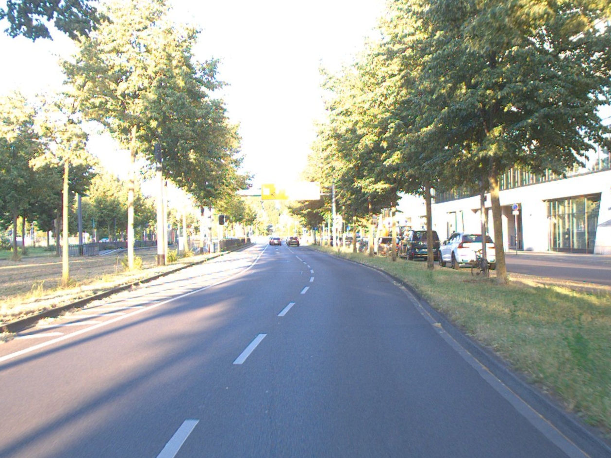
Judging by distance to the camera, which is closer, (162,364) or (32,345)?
(162,364)

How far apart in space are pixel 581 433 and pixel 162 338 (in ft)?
22.4

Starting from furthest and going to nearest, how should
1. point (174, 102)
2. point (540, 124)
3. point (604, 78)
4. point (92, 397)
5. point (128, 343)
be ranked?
1. point (174, 102)
2. point (604, 78)
3. point (540, 124)
4. point (128, 343)
5. point (92, 397)

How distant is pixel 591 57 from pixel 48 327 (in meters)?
15.4

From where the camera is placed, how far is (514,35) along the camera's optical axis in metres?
11.8

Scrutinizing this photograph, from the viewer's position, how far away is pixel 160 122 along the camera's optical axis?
30.4 meters

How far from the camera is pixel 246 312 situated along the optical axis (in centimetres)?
1529

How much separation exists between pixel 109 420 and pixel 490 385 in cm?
380

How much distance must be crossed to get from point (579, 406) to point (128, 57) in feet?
95.8

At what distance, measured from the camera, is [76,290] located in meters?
18.0

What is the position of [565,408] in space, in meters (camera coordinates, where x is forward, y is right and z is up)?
(6.43, 2.14, -1.41)

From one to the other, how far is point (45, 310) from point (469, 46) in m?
8.90

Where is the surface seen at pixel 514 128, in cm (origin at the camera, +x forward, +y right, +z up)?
(2008, 535, 244)

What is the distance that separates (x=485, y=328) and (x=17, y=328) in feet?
23.8

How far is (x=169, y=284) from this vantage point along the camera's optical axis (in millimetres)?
23436

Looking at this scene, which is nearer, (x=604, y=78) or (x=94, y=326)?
(x=94, y=326)

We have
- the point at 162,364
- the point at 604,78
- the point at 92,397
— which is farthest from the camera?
the point at 604,78

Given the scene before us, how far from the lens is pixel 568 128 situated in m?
20.7

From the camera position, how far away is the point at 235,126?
162 feet

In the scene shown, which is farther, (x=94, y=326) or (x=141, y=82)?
(x=141, y=82)

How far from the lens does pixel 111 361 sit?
9.35 m

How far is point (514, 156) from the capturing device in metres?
20.4

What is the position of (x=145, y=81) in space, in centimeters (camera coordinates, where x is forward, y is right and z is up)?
(2974, -606, 533)
